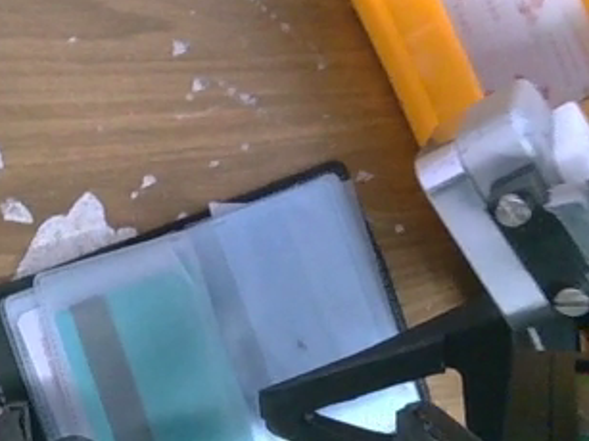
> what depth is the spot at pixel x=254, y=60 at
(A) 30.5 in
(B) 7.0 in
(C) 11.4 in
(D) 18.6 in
C
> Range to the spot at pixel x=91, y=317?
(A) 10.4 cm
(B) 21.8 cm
B
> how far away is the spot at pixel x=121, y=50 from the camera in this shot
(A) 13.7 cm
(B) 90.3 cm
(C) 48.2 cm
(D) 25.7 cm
D
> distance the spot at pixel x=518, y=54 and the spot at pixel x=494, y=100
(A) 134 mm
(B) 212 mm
B
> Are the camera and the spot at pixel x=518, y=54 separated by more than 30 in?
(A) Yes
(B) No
B
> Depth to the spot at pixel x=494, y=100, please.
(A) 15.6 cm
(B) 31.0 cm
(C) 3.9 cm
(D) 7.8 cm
A
